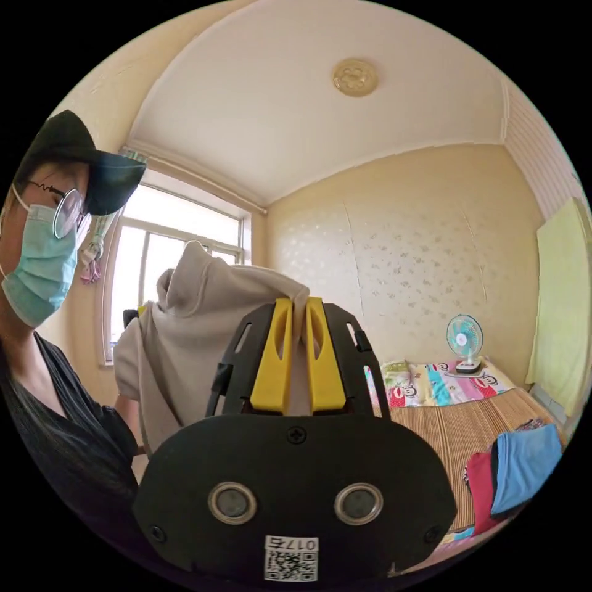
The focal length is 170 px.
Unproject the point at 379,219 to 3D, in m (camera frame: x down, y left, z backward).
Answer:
(-0.907, -0.946, -1.643)

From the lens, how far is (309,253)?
215.5 cm

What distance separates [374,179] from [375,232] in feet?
2.330

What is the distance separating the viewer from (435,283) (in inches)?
52.73

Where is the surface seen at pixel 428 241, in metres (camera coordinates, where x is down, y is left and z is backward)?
(-0.606, -1.351, -1.364)

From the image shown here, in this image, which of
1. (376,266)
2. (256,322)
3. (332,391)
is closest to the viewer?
(332,391)

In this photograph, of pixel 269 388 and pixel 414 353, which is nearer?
pixel 269 388

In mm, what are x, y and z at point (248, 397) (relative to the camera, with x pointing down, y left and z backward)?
(38, 18, -61)

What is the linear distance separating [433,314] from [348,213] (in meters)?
1.455

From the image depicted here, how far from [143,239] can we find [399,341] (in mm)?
2868

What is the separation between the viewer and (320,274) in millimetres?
2057

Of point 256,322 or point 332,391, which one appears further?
point 256,322

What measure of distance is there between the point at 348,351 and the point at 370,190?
2.271m

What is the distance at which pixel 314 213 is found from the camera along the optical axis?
2.126 meters

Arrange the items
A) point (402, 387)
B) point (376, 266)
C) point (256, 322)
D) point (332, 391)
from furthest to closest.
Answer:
point (376, 266) > point (402, 387) > point (256, 322) > point (332, 391)

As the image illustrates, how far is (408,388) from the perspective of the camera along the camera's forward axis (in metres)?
1.044

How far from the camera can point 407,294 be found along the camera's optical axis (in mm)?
1499

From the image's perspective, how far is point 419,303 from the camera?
1435 millimetres

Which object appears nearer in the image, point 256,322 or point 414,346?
point 256,322

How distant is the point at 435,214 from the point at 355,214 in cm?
91.0

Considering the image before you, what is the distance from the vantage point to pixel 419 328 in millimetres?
1422

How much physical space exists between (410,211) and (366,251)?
2.198 feet

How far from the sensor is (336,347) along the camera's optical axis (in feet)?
0.260
